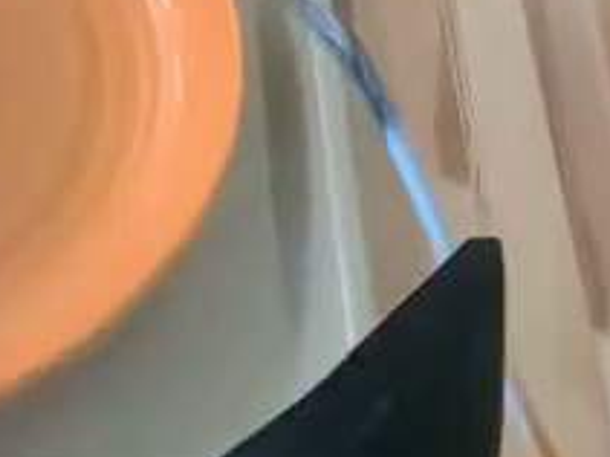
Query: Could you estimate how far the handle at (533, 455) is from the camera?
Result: That's 31.6 cm.
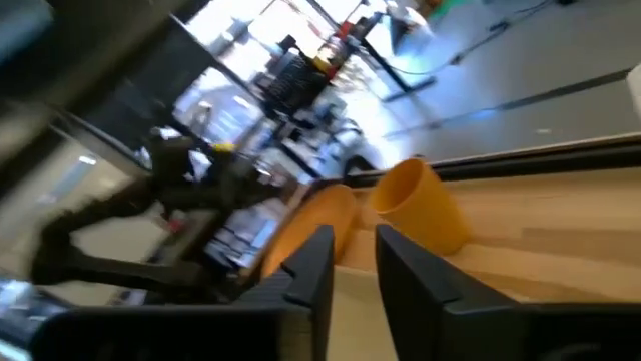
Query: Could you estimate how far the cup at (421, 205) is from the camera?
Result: That's 33.3 cm.
